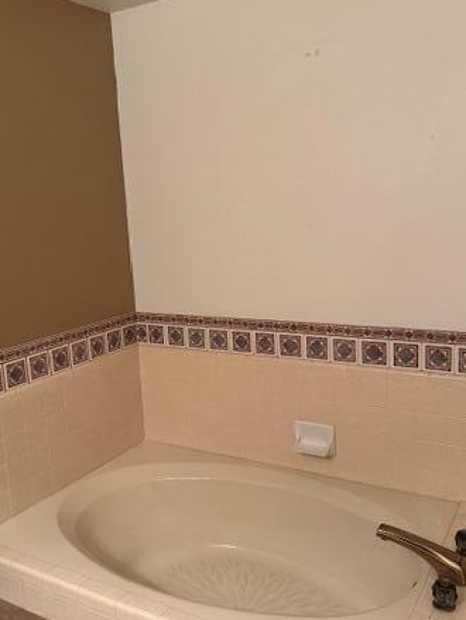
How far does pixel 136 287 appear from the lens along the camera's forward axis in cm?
272

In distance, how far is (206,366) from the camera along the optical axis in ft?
8.52

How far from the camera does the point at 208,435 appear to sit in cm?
265

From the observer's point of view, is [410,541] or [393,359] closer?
[410,541]

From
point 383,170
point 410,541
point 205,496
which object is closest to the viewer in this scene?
point 410,541

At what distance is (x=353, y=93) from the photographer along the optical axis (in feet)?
6.97

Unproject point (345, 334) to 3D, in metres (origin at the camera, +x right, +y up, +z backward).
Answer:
(0.39, -0.08, -2.28)

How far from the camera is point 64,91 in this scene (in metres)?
2.32

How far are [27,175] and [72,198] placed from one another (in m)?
0.22

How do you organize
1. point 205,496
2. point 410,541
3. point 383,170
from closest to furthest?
point 410,541
point 383,170
point 205,496

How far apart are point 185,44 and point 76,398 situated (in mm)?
1418

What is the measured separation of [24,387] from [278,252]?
1.04 m

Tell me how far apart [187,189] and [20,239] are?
68cm

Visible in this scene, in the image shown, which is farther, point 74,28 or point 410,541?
point 74,28

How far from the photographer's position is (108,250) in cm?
257

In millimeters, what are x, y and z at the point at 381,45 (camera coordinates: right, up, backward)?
(470, 838, -2055)

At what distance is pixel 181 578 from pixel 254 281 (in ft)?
3.67

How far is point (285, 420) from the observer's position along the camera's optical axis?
246 centimetres

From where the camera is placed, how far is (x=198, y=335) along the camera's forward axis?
8.52 feet

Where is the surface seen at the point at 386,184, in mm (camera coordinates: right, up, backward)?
(501, 413, -2127)

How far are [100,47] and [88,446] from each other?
159 cm

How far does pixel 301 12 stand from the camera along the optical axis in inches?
85.2

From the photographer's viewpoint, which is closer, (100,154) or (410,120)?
(410,120)
